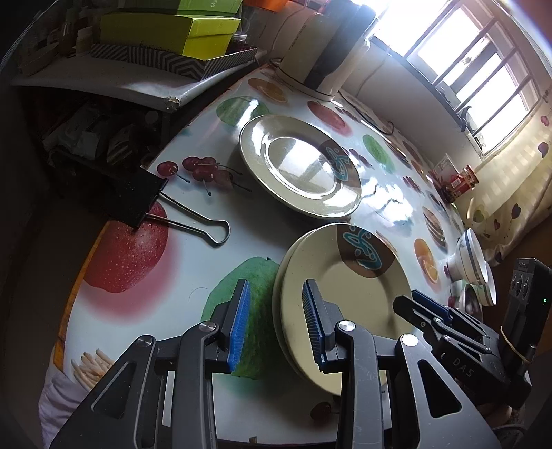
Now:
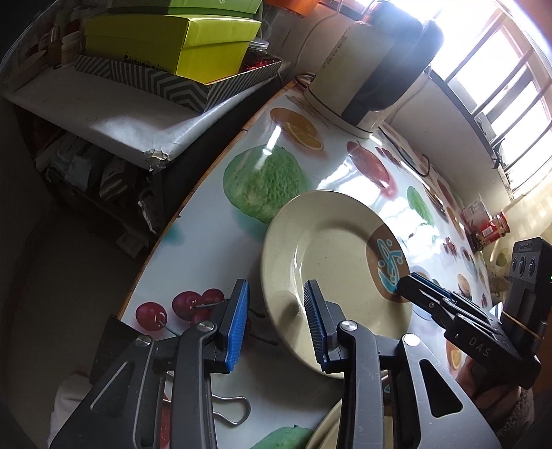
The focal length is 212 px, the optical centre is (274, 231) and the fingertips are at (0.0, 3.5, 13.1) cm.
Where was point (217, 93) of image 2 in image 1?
[211, 67]
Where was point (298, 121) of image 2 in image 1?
[269, 86]
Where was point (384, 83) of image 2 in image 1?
[335, 54]
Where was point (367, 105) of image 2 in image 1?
[323, 73]
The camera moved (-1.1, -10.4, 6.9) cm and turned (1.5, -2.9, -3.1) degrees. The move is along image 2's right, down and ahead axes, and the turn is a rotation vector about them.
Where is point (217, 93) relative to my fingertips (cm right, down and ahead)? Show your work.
In image 1: (211, 67)
Lens distortion: too large to triangulate
Estimated depth: about 18.9 cm
Right of the camera: about -6.2 cm
Down from the camera: about -15.0 cm
Offset = (right, down, depth) - fingertips = (-6.2, -15.0, 18.9) - (0.0, 3.5, 13.1) = (-6.2, -18.5, 5.8) cm
Between the fingers? no
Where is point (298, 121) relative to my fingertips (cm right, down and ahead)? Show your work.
In image 1: (269, 86)
Lens distortion: too large to triangulate
Estimated depth: about 24.7 cm
Right of the camera: about 3.1 cm
Down from the camera: about -14.2 cm
Offset = (right, down, depth) - fingertips = (3.1, -14.2, 24.7) - (0.0, 3.5, 13.1) = (3.1, -17.7, 11.6) cm
Between the fingers? no
